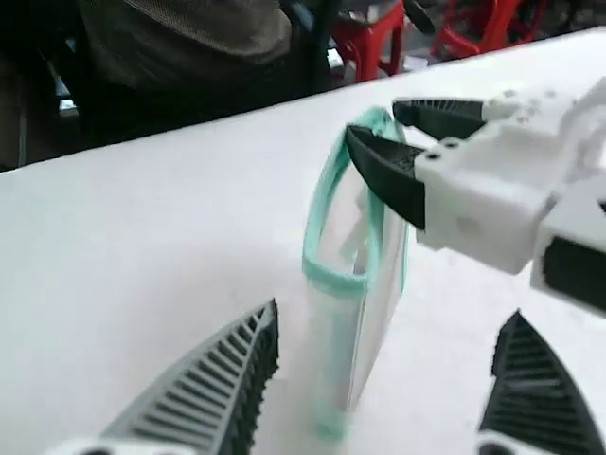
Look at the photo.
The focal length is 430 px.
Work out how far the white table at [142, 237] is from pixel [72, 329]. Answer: Straight line: 109 millimeters.
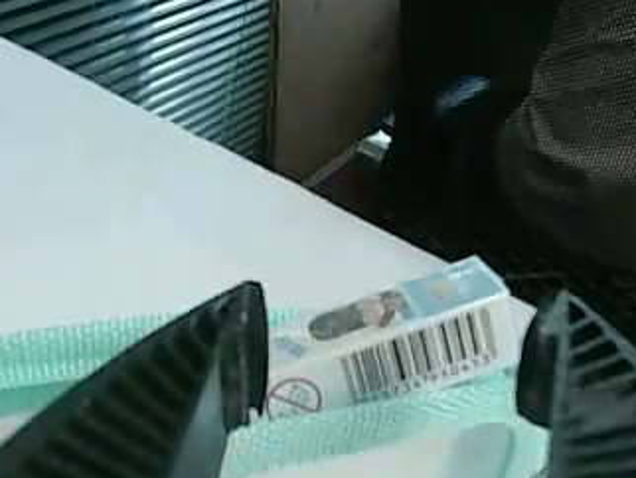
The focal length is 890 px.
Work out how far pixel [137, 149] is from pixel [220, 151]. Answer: Straight line: 56 millimeters.
